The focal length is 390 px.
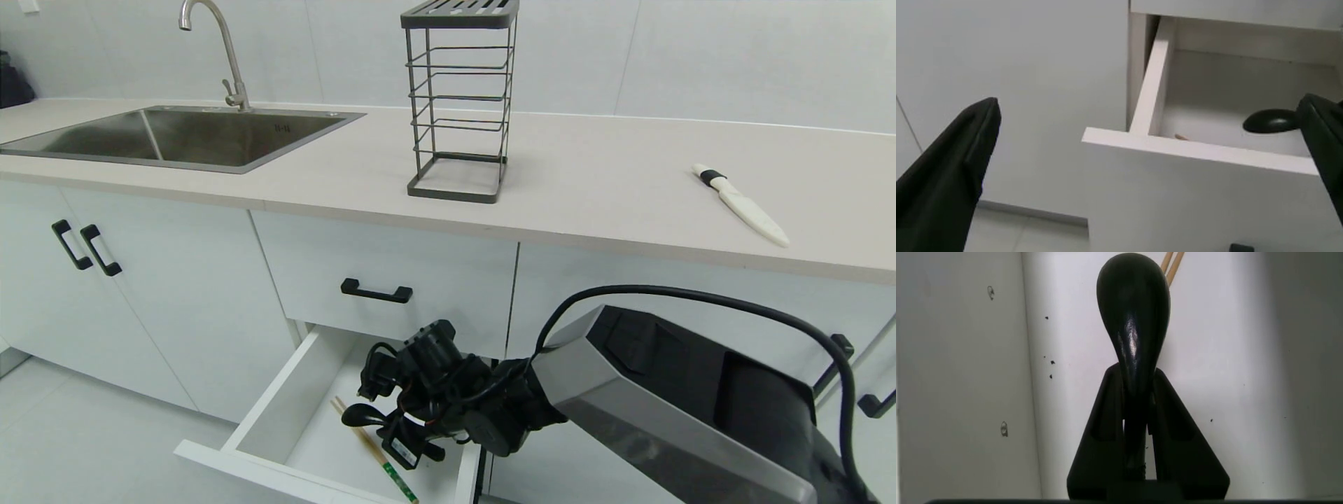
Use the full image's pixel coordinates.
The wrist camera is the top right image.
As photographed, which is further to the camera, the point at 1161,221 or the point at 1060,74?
the point at 1060,74

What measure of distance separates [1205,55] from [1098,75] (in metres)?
0.241

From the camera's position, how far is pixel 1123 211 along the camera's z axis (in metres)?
0.330

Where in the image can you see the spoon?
(1268, 121)

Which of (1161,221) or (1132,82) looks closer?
(1161,221)

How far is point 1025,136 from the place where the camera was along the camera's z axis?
60.7 cm

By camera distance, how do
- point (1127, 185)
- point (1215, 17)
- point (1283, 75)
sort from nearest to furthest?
point (1127, 185)
point (1215, 17)
point (1283, 75)

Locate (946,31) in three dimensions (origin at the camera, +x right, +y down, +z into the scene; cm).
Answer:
(-22.6, -12.3, 51.6)

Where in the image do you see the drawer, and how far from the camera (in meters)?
(1222, 172), 0.273 meters

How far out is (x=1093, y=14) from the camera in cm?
46.7

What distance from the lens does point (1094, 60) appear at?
0.504 meters

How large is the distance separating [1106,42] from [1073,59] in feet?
0.167

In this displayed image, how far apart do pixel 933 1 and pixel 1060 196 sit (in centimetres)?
36.1

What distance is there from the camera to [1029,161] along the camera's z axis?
2.103 ft

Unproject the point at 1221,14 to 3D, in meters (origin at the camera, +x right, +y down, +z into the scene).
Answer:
(0.114, -0.124, 0.439)

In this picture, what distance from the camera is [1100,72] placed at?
513mm

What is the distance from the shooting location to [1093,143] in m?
0.280

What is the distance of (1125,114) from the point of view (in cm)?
54.9

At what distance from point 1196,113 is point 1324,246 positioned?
294mm
